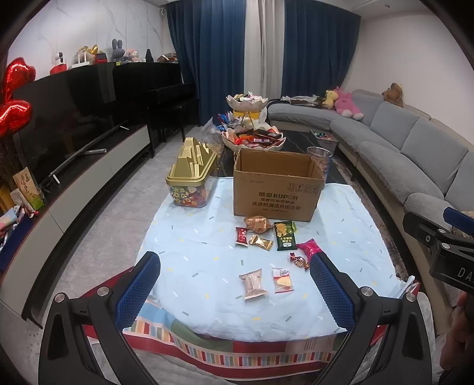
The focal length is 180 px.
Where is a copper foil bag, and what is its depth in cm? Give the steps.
Position in the image: (256, 222)
Opposite edges: (245, 225), (270, 223)
Apparent span = sqrt((270 - 245)^2 + (225 - 223)^2) = 25 px
Physical span ≈ 6.5 cm
Depth = focal length * physical span / apparent span = 180 * 6.5 / 25 = 46.8 cm
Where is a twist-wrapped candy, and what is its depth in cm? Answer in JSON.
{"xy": [299, 261], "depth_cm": 39.7}
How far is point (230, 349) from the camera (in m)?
0.313
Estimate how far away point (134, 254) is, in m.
0.908
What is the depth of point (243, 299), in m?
0.343
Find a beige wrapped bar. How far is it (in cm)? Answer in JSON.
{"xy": [252, 283], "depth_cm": 34.6}
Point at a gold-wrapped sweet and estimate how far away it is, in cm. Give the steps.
Position in the image: (261, 242)
Opposite edges: (250, 238), (271, 246)
Apparent span = sqrt((271 - 250)^2 + (246 - 238)^2) = 22 px
Physical span ≈ 5.9 cm
Depth = focal length * physical span / apparent span = 180 * 5.9 / 22 = 48.3 cm
